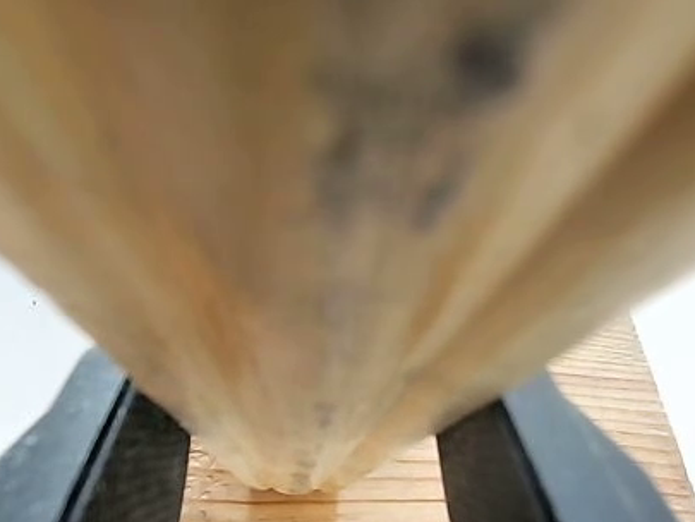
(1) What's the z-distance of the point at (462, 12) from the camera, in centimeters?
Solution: roughly 3.1 cm
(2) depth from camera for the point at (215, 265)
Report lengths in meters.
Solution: roughly 0.044 m
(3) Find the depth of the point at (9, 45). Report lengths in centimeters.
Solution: roughly 3.3 cm
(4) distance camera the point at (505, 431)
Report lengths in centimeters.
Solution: roughly 6.4 cm
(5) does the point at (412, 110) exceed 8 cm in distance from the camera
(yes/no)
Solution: no
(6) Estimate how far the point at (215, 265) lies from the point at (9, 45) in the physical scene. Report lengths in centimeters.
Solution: roughly 2.0 cm
